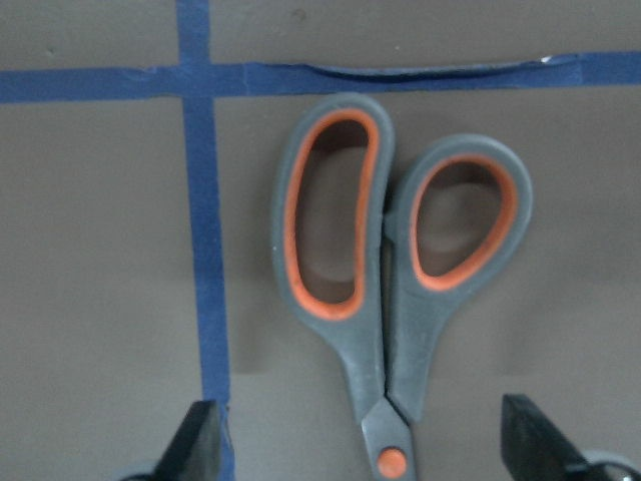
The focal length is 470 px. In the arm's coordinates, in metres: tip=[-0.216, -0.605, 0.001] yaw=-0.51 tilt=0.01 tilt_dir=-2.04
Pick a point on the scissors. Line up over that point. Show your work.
Scissors: pixel (386, 335)
Going straight down, the gripper lands at: (357, 409)
Error right in the picture ~ 0.010 m
Error up in the picture ~ 0.027 m
Picture right, in the arm's axes = (cos(yaw), sin(yaw)) = (cos(-0.51), sin(-0.51)) = (0.873, -0.488)
Picture up, in the arm's axes = (-sin(yaw), cos(yaw)) = (0.488, 0.873)
Move = error right * picture right + error up * picture up = 0.010 * (0.873, -0.488) + 0.027 * (0.488, 0.873) = (0.022, 0.019) m
Target = tip + move = (-0.216, -0.605) + (0.022, 0.019) = (-0.194, -0.586) m
Distance to move = sqrt(0.022**2 + 0.019**2) = 0.029 m
Lined up to begin with (within 0.02 m)? 0.029 >= 0.02, so no
